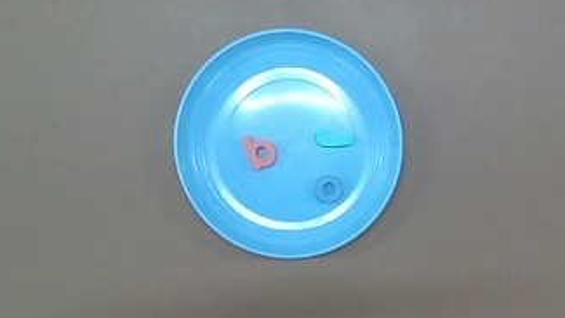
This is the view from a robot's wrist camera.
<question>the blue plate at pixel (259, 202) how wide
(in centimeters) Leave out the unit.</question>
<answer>19.9</answer>
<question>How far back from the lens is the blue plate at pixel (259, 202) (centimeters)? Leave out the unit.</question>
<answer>60.3</answer>
